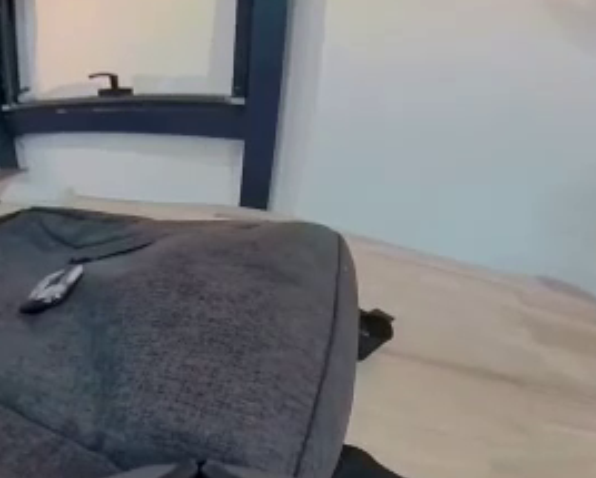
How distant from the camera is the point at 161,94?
0.86 meters

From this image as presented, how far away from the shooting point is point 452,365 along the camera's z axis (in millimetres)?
312

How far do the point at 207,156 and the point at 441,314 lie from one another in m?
0.71

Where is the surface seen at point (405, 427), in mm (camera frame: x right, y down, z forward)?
(88, 137, 233)

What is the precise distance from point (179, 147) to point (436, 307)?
762 mm

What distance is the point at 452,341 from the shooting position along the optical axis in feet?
1.15

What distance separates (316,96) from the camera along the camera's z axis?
0.83 metres

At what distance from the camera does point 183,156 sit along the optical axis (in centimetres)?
89.7

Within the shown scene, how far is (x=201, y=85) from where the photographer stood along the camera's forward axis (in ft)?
2.80

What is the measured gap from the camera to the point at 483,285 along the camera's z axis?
1.646 feet

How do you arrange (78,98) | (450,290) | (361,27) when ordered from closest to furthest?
(450,290)
(361,27)
(78,98)

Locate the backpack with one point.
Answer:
(127, 336)

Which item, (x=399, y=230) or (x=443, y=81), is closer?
(x=443, y=81)

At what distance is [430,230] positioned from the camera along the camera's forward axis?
904 millimetres

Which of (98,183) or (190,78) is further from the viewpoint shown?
(98,183)

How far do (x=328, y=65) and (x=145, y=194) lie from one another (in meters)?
0.61

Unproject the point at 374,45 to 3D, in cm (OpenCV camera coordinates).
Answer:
(19.3, -45.0, 77.7)

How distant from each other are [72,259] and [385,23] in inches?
32.37
